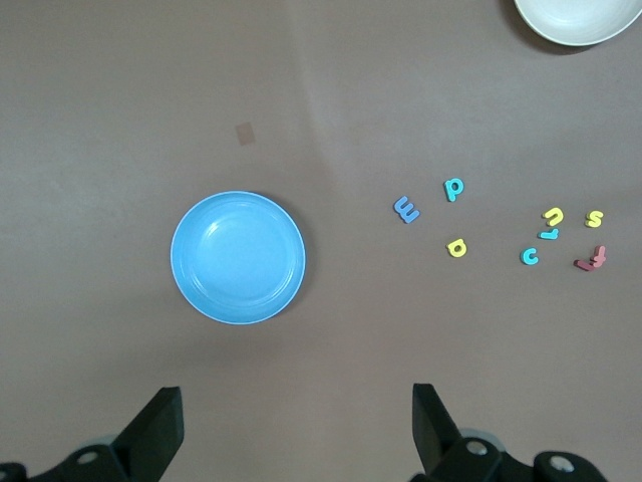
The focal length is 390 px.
[INFO] the spot at pixel column 402, row 66 depth (from camera) (centimetres): 55.4
[INFO] camera-to-spot at pixel column 502, row 132 distance (centimetres): 56.5
[INFO] the spot at pixel column 507, row 209 distance to camera (centimetres): 58.0
[INFO] distance from camera to the spot at pixel column 575, row 221 (centimetres): 58.1
[INFO] range to the spot at pixel column 601, row 196 (centimetres): 57.6
[INFO] the spot at pixel column 195, row 379 camera range (centimetres): 62.1
[INFO] the spot at pixel column 313, row 461 camera range (centimetres): 63.9
